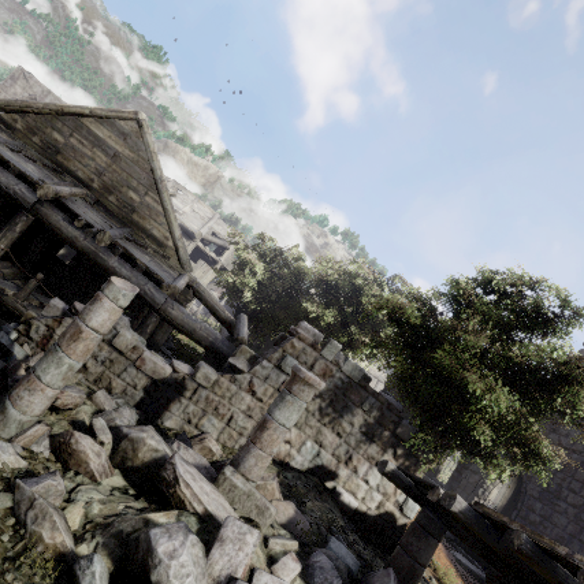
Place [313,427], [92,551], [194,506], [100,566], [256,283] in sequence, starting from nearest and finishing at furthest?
[100,566] < [92,551] < [194,506] < [313,427] < [256,283]

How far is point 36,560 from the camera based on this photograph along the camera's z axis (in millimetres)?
4668

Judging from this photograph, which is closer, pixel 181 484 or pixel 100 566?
pixel 100 566

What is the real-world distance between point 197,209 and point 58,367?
2895 cm

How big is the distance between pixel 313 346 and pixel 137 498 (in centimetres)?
520

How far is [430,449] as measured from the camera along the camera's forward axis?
11.2m

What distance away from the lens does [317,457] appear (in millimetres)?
10534

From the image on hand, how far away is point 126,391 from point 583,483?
1521 cm

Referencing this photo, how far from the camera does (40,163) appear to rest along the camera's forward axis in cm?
1208

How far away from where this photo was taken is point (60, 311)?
9.15m

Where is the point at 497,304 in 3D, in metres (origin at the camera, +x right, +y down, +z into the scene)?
(5.66, 0.29, 12.82)

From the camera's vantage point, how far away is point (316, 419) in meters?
10.5

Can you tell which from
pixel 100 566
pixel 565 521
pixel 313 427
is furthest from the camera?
pixel 565 521

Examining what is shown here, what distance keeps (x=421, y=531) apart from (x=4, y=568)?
6.63 meters

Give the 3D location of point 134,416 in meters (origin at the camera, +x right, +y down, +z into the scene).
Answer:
(-3.12, 2.43, 8.58)

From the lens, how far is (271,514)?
6.71m

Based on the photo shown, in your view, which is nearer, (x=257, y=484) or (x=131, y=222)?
(x=257, y=484)

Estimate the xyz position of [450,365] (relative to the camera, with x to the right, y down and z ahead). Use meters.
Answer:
(3.29, 1.52, 9.70)

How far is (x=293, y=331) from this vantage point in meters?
10.5

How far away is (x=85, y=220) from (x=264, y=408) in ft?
22.1

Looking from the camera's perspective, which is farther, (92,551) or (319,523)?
(319,523)

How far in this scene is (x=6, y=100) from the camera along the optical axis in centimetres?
1251

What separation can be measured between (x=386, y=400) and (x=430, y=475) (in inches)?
838
